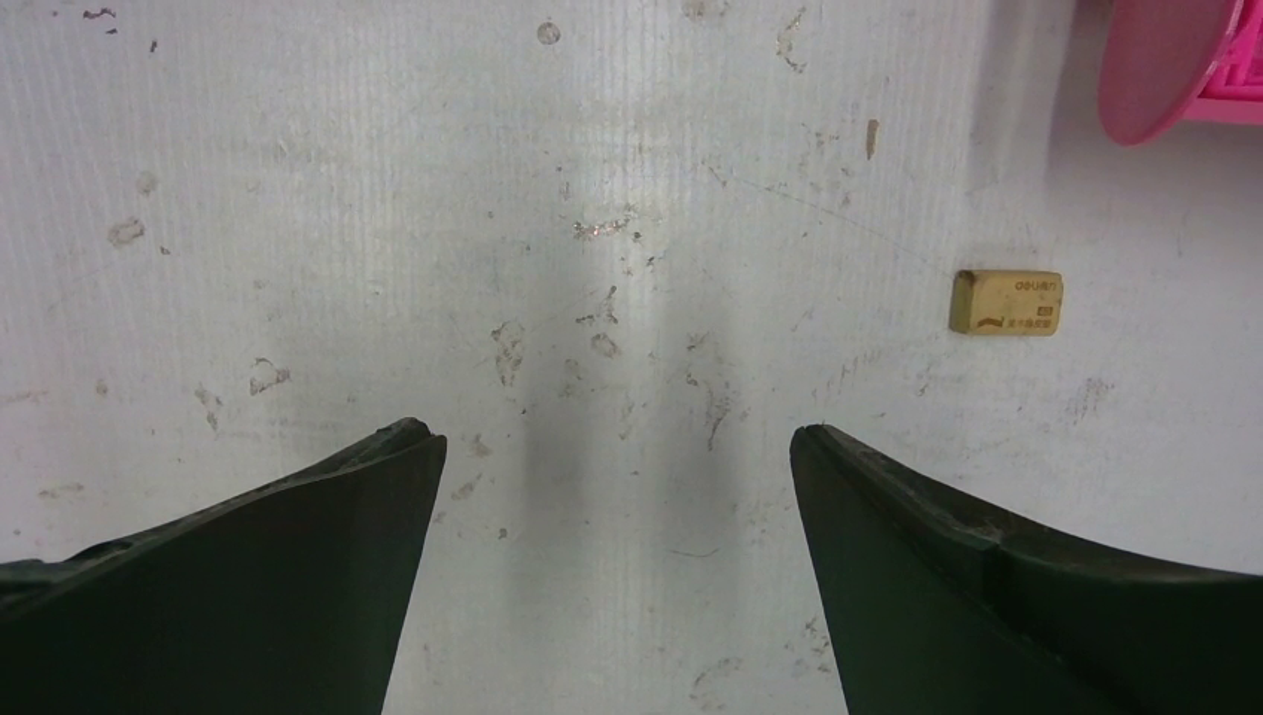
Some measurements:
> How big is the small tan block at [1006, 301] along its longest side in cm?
3.6
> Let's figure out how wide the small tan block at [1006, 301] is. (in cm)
2.1
